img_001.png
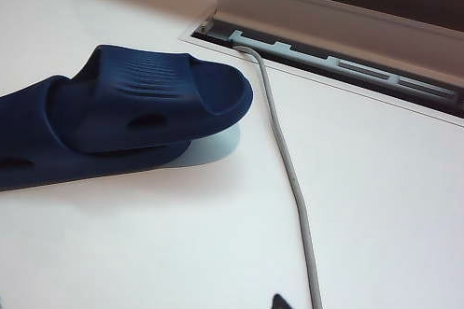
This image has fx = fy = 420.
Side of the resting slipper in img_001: left.
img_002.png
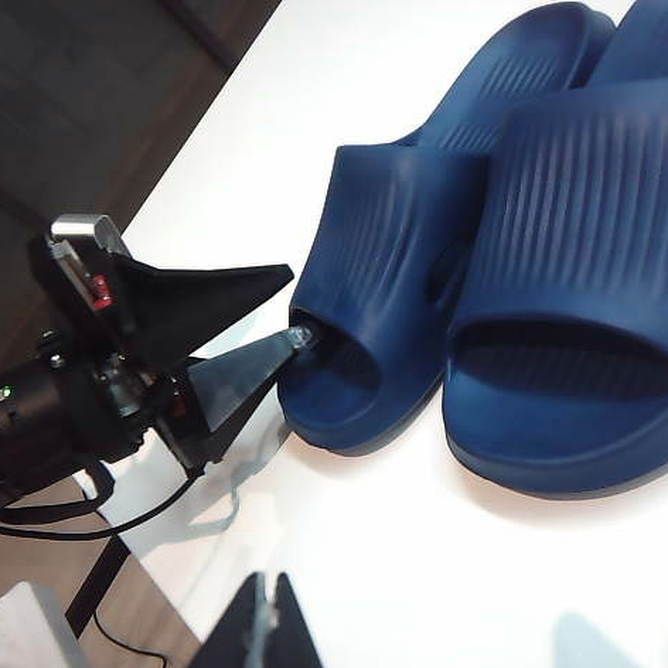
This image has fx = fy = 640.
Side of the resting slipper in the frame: right.
